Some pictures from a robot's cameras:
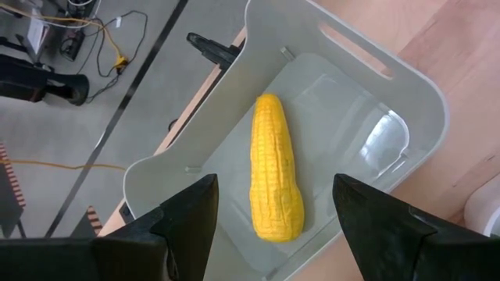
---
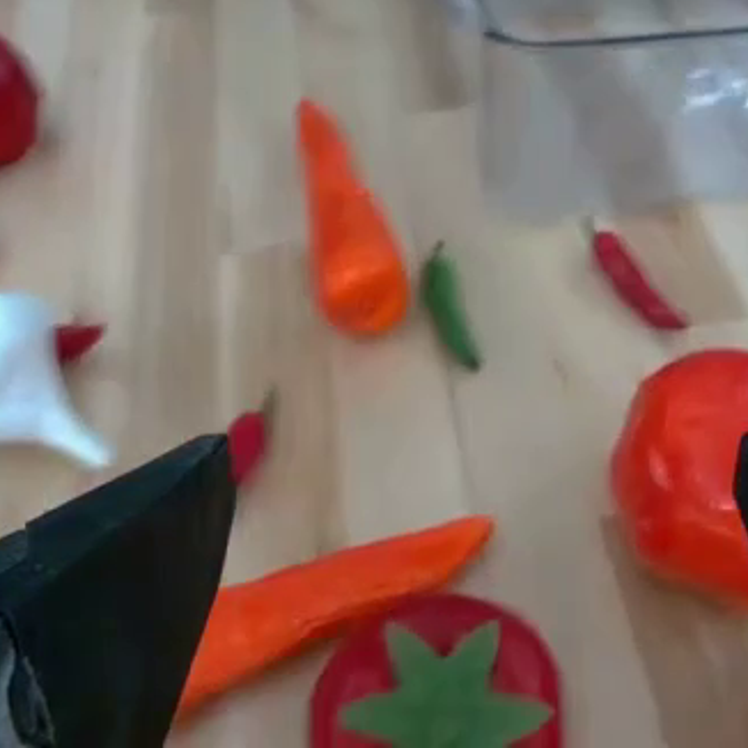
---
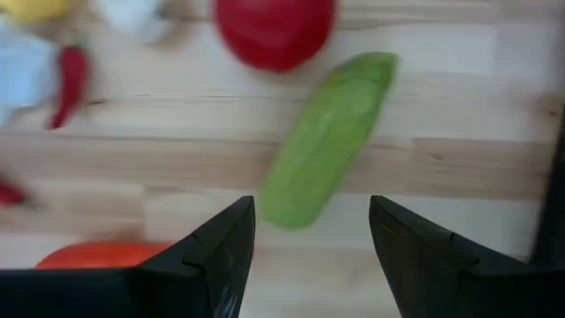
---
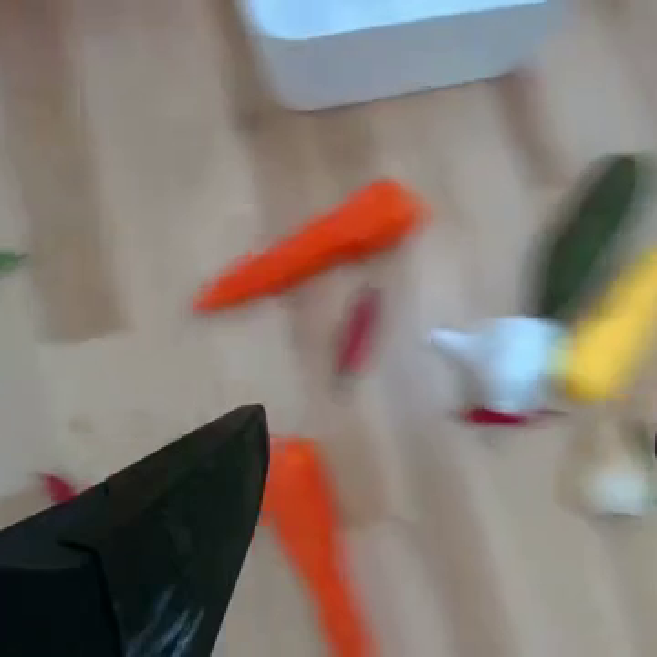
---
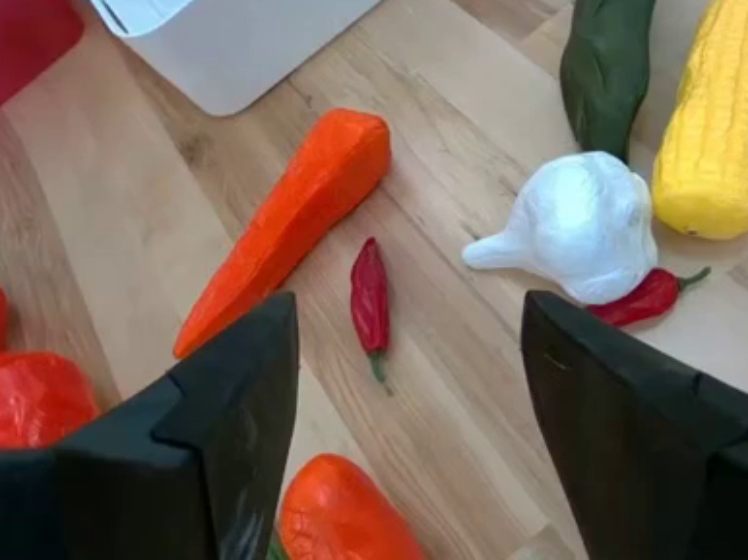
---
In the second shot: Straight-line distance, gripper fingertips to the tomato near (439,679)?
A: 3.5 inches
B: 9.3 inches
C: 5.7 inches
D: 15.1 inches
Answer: A
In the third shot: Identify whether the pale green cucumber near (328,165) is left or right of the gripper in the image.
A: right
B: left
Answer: A
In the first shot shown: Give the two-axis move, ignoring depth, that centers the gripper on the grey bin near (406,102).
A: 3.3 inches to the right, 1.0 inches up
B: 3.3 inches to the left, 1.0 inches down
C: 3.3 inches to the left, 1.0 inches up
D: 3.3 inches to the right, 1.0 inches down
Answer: A
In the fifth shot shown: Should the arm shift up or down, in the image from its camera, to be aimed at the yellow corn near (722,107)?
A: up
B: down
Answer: A
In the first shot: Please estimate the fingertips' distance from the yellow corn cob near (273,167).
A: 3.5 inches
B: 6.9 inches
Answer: A
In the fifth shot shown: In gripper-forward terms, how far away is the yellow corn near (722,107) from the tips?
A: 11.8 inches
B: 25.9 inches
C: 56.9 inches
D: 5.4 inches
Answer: D
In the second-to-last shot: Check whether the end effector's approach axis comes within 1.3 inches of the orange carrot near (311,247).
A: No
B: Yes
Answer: A
